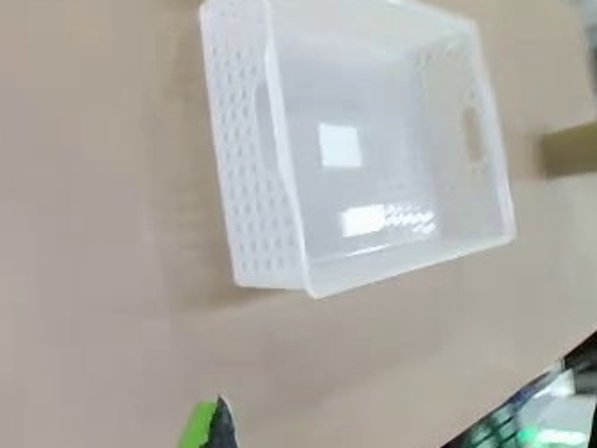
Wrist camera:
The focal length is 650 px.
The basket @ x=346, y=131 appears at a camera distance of 53 centimetres.
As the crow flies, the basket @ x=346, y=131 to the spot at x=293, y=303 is 16 centimetres.
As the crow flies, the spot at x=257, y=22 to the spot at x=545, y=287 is 57 centimetres.
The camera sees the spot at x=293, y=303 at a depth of 46 centimetres.
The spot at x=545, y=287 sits 79 centimetres from the camera.
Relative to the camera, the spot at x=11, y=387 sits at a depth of 30 centimetres.
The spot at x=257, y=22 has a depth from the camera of 38 centimetres.
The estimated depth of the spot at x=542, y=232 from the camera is 80 centimetres.
